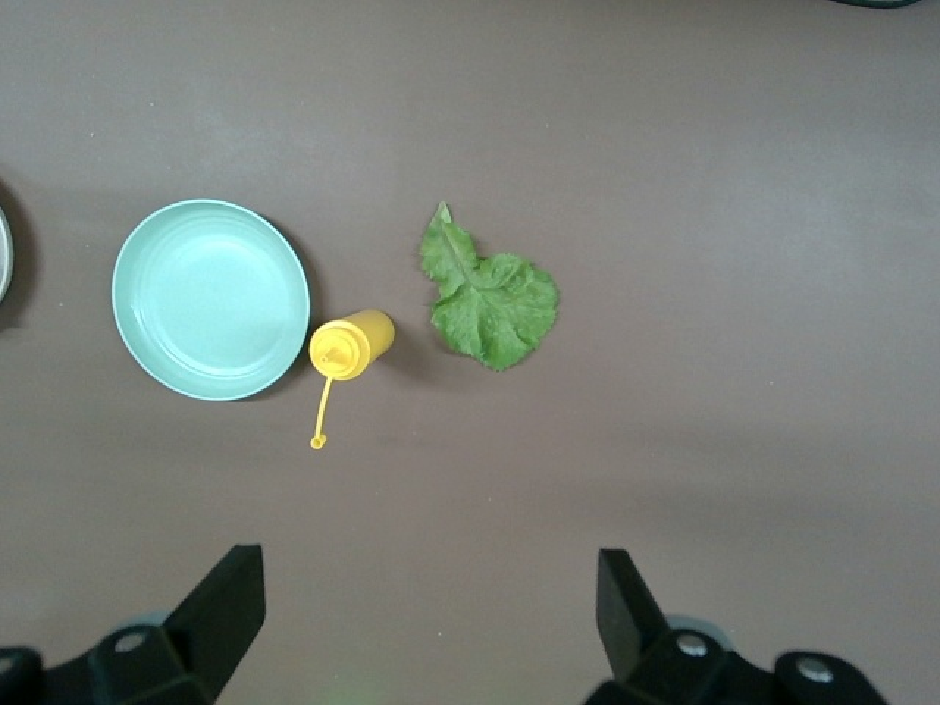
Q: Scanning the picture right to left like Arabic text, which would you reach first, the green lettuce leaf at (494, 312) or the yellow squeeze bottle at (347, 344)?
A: the green lettuce leaf
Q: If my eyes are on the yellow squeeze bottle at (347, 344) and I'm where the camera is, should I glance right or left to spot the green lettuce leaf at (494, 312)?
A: right
